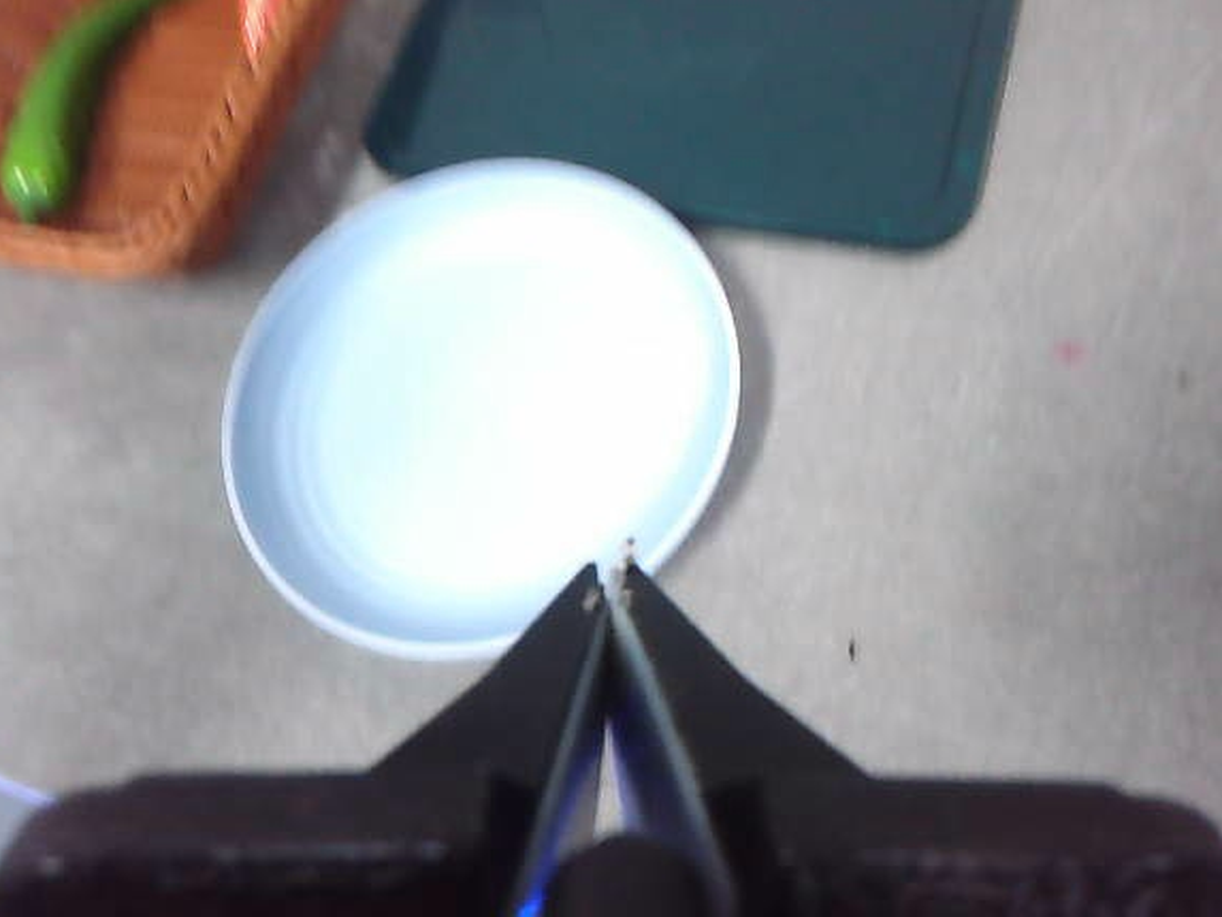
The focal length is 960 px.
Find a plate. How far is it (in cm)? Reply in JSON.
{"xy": [487, 382], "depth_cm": 38.5}
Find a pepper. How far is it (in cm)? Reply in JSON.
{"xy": [50, 129], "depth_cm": 45.0}
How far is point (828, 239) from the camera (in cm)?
37.7
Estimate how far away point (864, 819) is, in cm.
5.5
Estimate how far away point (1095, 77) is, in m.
0.386
